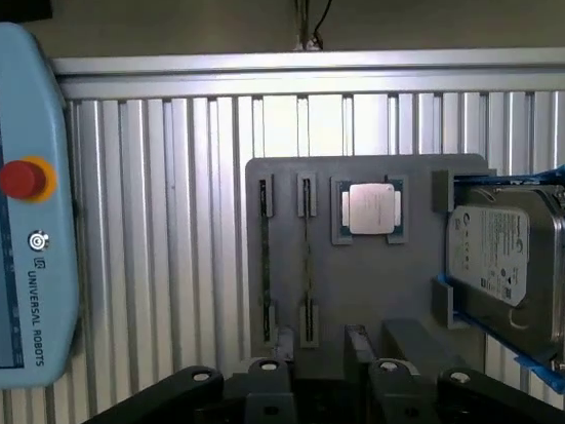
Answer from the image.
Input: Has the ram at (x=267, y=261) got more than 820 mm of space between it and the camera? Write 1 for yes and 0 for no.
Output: 0
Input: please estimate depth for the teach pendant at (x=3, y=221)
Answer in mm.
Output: 331
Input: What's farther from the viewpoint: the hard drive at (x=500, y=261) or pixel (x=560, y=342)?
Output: hard drive at (x=500, y=261)
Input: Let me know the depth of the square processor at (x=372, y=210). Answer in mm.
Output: 337
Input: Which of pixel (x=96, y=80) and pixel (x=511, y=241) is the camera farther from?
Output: pixel (x=96, y=80)
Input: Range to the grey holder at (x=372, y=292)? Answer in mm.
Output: 352
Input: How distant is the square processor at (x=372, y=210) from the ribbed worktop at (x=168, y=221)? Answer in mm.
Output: 182
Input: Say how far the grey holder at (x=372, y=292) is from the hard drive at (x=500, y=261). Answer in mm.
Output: 121
